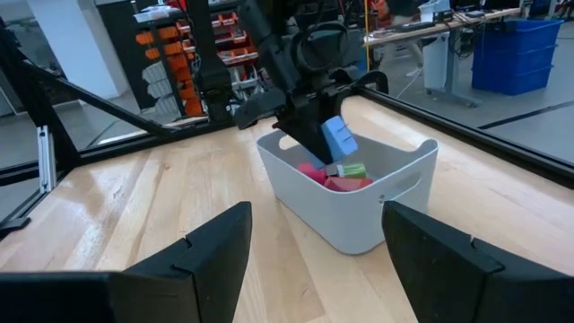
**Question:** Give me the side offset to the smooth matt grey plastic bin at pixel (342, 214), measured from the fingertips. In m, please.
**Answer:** 0.037 right

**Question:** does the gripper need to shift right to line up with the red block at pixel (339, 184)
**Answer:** Yep.

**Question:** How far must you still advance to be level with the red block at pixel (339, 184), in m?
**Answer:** 0.229

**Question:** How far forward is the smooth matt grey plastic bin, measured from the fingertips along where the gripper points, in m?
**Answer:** 0.131

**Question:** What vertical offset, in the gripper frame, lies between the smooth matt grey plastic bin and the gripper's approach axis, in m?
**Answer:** 0.078 down

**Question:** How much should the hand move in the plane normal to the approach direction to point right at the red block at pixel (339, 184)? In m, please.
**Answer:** 0.052 right and 0.093 down

